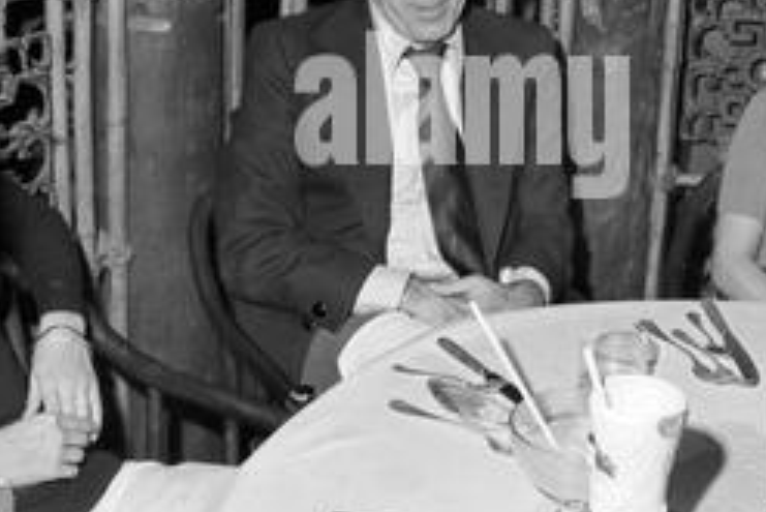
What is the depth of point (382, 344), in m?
2.234
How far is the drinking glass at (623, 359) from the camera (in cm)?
163.2
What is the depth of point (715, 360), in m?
1.763
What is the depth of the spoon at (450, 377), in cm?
168.3
